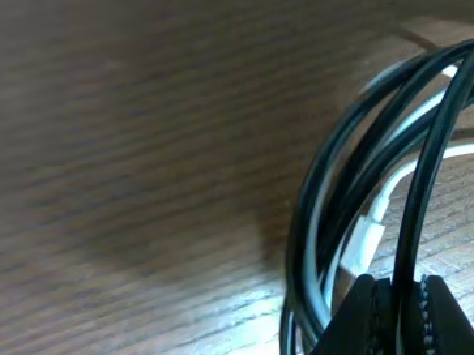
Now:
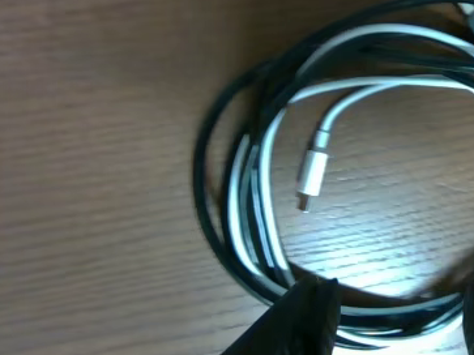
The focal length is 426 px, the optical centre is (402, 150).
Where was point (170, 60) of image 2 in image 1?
out of view
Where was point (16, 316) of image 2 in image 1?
out of view
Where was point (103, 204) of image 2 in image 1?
out of view
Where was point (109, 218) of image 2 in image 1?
out of view
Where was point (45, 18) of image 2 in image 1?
out of view
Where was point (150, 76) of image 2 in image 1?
out of view
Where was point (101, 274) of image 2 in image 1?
out of view
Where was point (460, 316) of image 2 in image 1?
on the gripper
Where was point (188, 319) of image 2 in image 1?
out of view
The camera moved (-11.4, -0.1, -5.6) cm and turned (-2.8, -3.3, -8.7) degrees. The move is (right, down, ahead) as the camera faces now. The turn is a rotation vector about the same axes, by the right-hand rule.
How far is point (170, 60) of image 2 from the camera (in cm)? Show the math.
In image 1: out of view, so can't triangulate
Depth by eye ≈ 15.5 cm
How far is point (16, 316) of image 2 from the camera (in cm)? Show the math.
In image 1: out of view, so can't triangulate
Depth by eye ≈ 15.6 cm
